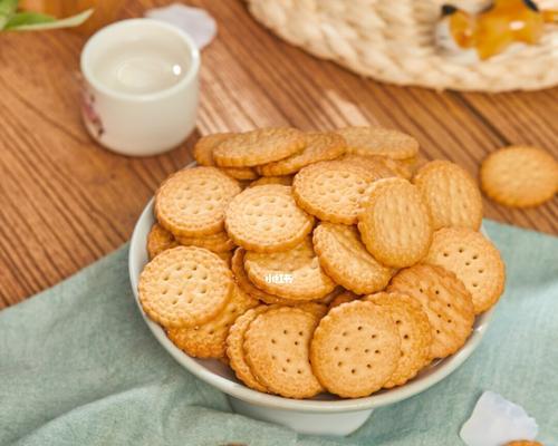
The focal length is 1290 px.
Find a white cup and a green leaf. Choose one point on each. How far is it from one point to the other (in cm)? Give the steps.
White cup: pixel (140, 86), depth ≈ 74.6 cm
Green leaf: pixel (44, 21), depth ≈ 70.8 cm
Difference across the image ≈ 5.8 cm
Depth difference = 74.6 - 70.8 = 3.8 cm
Straight-line distance = √(difference across the image² + depth difference²) = √(5.8² + 3.8²) = 6.9 cm
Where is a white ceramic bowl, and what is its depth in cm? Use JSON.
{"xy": [286, 407], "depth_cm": 57.5}
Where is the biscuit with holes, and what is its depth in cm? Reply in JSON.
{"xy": [355, 349], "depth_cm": 57.8}
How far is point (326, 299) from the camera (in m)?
0.604
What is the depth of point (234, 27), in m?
0.852
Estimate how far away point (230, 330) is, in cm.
58.8
